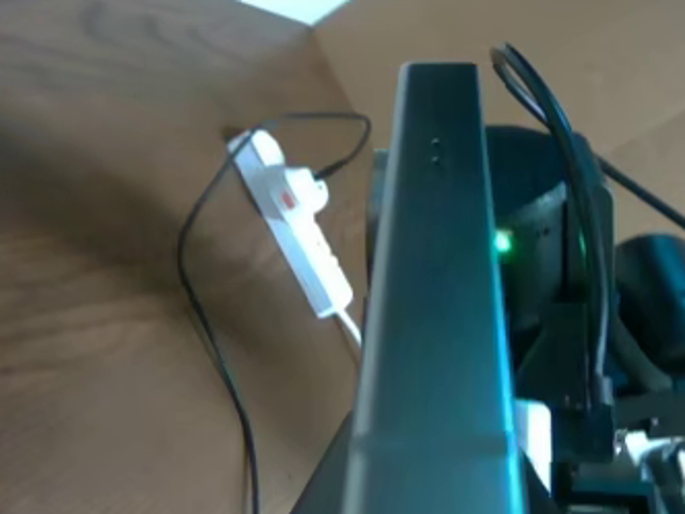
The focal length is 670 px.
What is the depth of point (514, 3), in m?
1.013
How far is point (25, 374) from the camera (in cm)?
37.1
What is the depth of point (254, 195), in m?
0.684
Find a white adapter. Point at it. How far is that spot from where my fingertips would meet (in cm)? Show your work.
Where the fingertips would meet: pixel (438, 444), depth ~ 9.5 cm
White adapter: pixel (289, 195), depth ~ 65.9 cm
Ahead = object depth - fingertip depth = 65.9 - 9.5 = 56.4 cm
Right of the fingertips ~ -15.1 cm
Down from the fingertips ~ -4.6 cm
Distance = sqrt(ahead**2 + right**2 + down**2) = sqrt(56.4**2 + (-15.1)**2 + (-4.6)**2) = 58.6 cm
